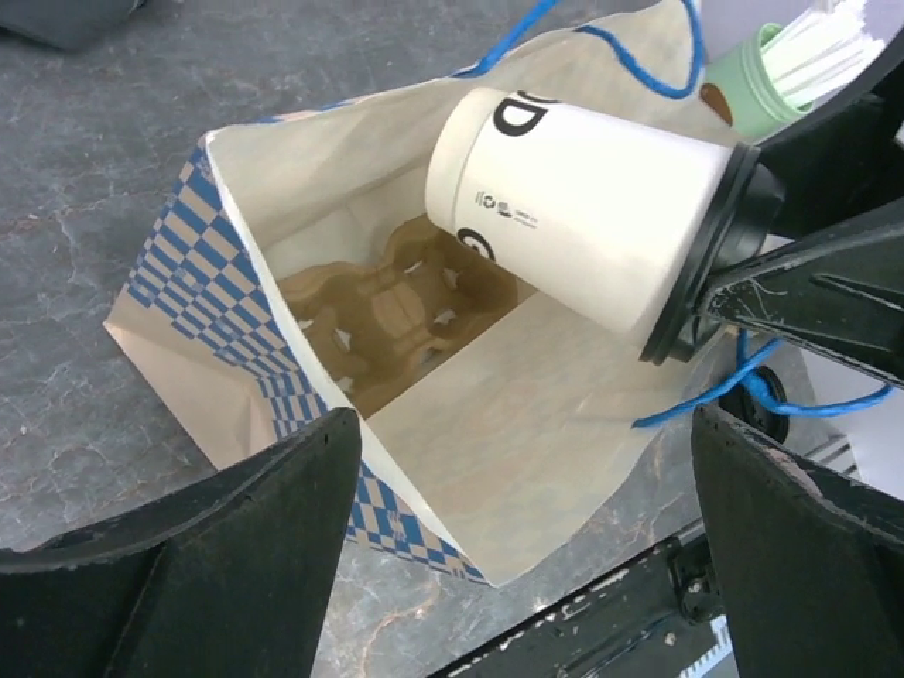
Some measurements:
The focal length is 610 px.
Can you tell how far the blue-checkered paper bag at column 493, row 466 is from the camera, in m? Just the number.
0.281
Which way should the end effector shift to line up with the blue-checkered paper bag at column 493, row 466, left or right?
left
